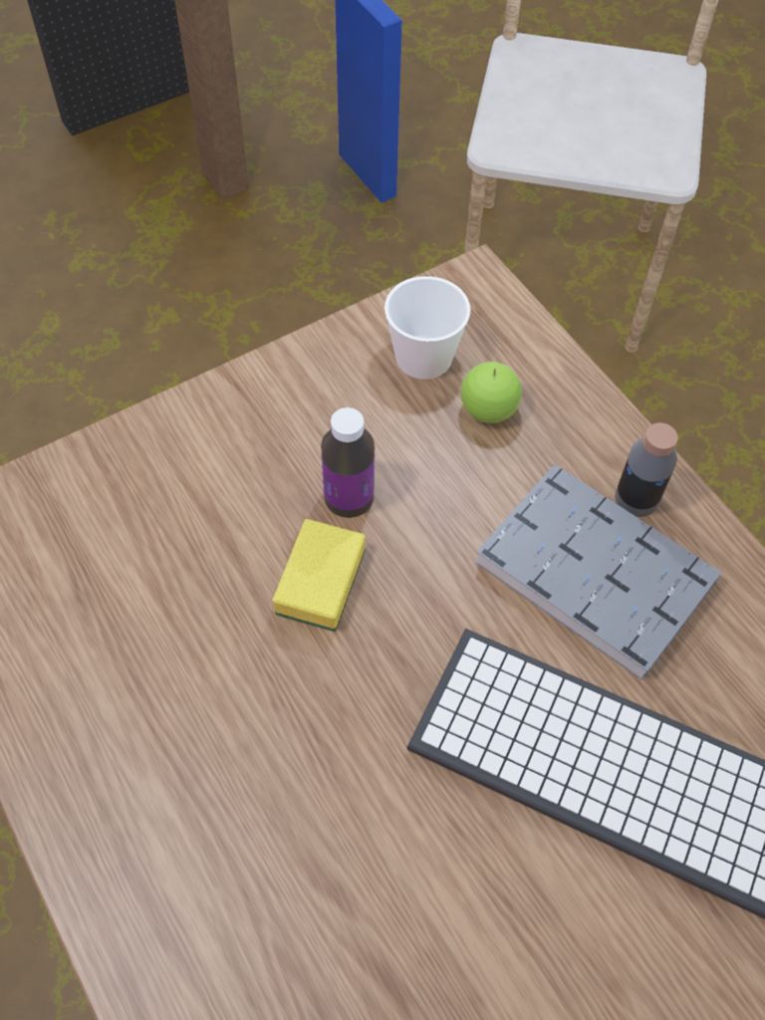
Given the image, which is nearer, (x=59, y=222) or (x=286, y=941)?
(x=286, y=941)

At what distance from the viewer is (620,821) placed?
0.941 metres

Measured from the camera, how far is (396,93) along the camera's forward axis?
241.3 centimetres

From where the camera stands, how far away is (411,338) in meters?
1.137

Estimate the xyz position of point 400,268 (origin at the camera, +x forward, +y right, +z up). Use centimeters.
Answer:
(255.1, 4.3, 56.4)

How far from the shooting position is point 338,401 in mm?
1193

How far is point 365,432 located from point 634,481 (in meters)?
0.272

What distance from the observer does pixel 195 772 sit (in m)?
0.975

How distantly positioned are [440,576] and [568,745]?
21.0 centimetres

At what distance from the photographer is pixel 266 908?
0.915 metres

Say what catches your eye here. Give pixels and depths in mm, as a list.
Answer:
- keyboard (602, 767): 965 mm
- bottle (647, 470): 1054 mm

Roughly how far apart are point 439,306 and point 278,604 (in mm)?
392

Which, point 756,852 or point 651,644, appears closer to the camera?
point 756,852

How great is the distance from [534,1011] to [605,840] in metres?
0.151

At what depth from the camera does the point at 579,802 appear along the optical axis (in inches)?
37.35

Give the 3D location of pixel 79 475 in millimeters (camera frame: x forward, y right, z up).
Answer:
(1138, -316, 36)

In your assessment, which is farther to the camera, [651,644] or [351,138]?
[351,138]

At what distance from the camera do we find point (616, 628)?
1031 mm
